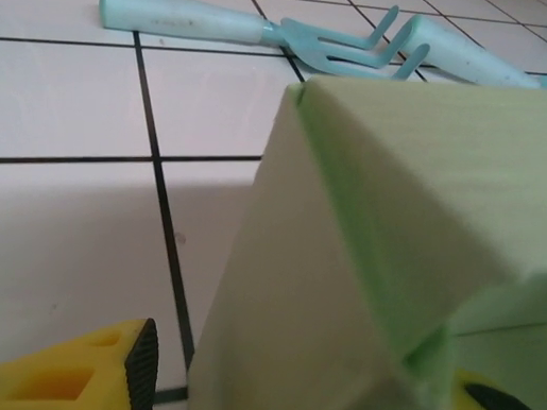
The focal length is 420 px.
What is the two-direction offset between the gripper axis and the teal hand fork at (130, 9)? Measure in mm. left by 55, up by 56
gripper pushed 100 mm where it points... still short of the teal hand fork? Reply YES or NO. YES.
